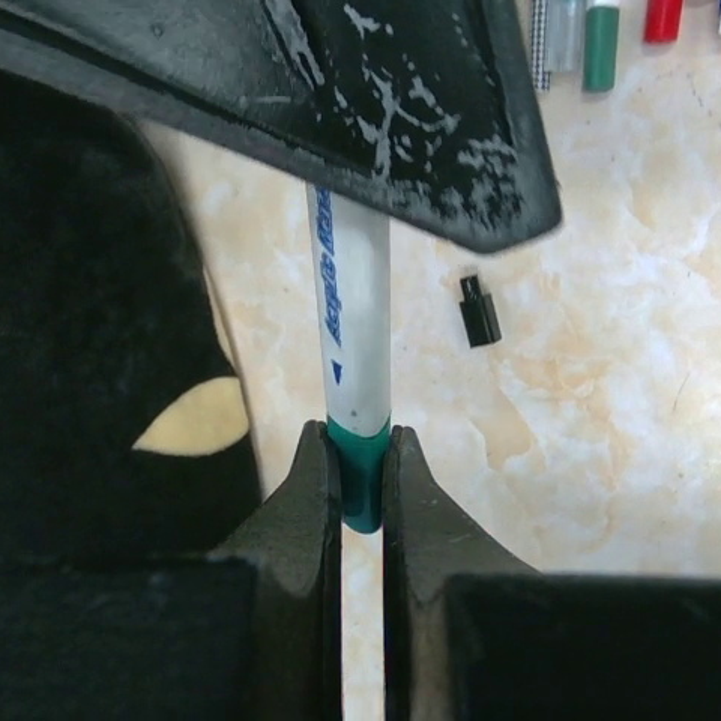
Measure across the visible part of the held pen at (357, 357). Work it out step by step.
Real span ≈ 1.1 cm
Opposite edges: (324, 360), (389, 355)
Apparent span = √((389 - 324)² + (360 - 355)²) = 65 px
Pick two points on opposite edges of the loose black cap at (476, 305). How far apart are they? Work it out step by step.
Real span ≈ 3.3 cm
Opposite edges: (469, 275), (486, 344)
Apparent span = √((486 - 469)² + (344 - 275)²) = 71 px
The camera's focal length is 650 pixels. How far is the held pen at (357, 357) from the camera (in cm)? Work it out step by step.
Distance = focal length × real span / apparent span = 650 × 1.1 / 65 = 11.0 cm
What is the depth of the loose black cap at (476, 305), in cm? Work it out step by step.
Distance = focal length × real span / apparent span = 650 × 3.3 / 71 = 30.2 cm
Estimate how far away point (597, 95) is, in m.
0.266
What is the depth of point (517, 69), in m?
0.076
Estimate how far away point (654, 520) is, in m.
0.294
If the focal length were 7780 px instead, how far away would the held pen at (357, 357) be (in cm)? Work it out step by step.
Distance = focal length × real span / apparent span = 7780 × 1.1 / 65 = 131.7 cm
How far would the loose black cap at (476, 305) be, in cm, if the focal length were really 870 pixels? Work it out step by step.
Distance = focal length × real span / apparent span = 870 × 3.3 / 71 = 40.4 cm
